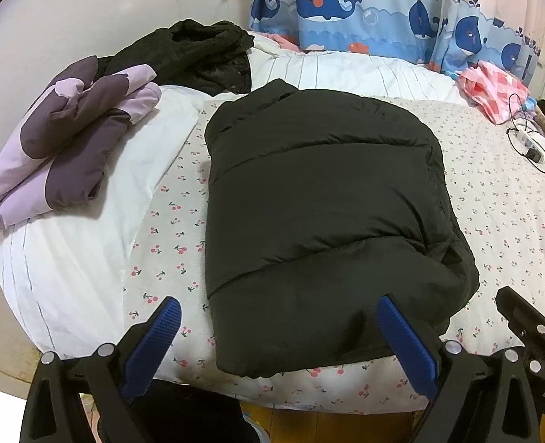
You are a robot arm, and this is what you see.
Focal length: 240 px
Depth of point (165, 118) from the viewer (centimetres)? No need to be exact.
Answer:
Point (165, 118) sits about 44 cm away.
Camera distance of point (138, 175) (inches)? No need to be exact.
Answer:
The depth is 13 in.
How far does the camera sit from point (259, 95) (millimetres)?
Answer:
Roughly 304 mm from the viewpoint.
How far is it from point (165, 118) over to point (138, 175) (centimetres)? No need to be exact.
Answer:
About 18 cm, straight-line.
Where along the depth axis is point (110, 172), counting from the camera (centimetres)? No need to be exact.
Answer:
About 30 cm.
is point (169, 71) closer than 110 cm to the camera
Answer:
yes
